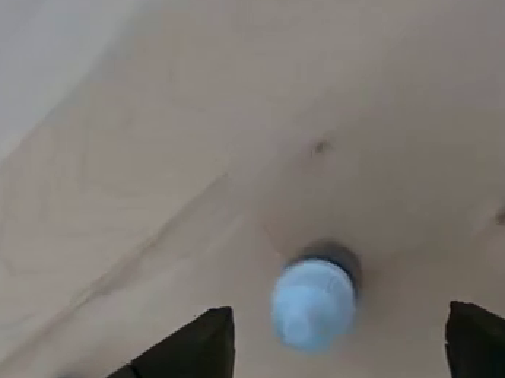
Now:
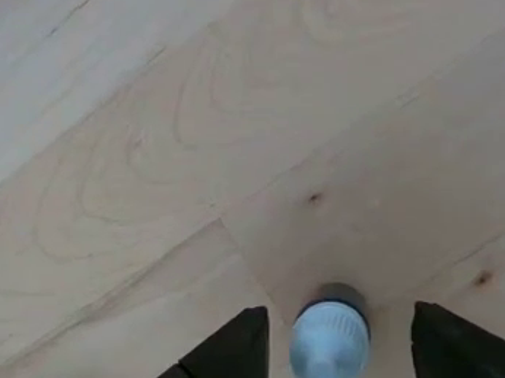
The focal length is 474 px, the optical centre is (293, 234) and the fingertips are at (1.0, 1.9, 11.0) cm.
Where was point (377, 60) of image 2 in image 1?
out of view
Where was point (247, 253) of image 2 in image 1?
[254, 211]
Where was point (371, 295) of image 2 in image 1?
[379, 246]
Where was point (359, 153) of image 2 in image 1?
[361, 97]
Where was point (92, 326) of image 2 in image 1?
[108, 297]
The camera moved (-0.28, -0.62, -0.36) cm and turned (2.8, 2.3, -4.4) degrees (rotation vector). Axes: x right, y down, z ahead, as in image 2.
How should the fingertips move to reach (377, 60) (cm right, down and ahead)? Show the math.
In image 1: out of view, so can't triangulate
Depth ≈ 12.8 cm
Right of the camera = (x - centre x) * depth / focal length = (377 - 293) * 12.8 / 474 = 2.3 cm
Down from the camera = (y - centre y) * depth / focal length = (60 - 234) * 12.8 / 474 = -4.7 cm
Offset = (right, down, depth) - fingertips = (2.3, -4.7, 12.8) - (1.0, 1.9, 11.0) = (1.3, -6.6, 1.8) cm
Between the fingers? no
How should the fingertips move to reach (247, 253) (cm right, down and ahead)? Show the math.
In image 1: (254, 211)
Lens distortion: small
Corrected for the turn = (254, 211) rotated by (-2.8, -2.3, 4.4) degrees = (236, 230)
Shift in y = 230 - 253 = -23 px
Pixels from centre = 230 - 234 = -4 px
Depth = (focal length * move down - pixels from centre * move ahead) / shift = (474 * (-0.62) - (-4) * (-0.36)) / (-23) = (-293.88 - 1.44) / (-23) = -295.32 / (-23) = 12.8 cm
Right of the camera = (x - centre x) * depth / focal length = (247 - 293) * 12.8 / 474 = -1.2 cm
Down from the camera = (y - centre y) * depth / focal length = (253 - 234) * 12.8 / 474 = 0.5 cm
Offset = (right, down, depth) - fingertips = (-1.2, 0.5, 12.8) - (1.0, 1.9, 11.0) = (-2.2, -1.4, 1.8) cm
Between the fingers? no
